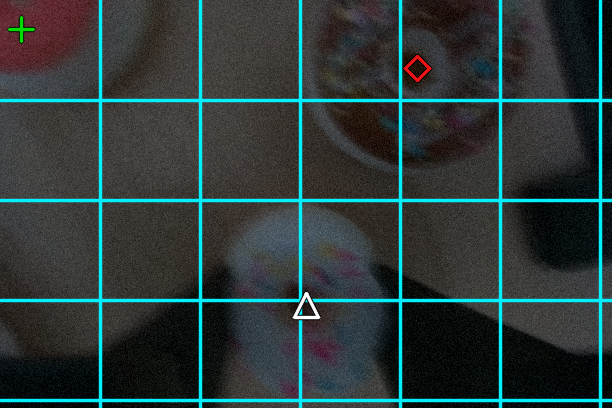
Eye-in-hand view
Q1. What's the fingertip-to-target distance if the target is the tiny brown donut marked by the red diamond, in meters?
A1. 0.063

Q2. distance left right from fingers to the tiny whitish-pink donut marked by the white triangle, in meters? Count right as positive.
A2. 0.002

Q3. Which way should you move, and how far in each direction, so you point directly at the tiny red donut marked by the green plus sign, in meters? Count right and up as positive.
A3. [-0.060, 0.065]

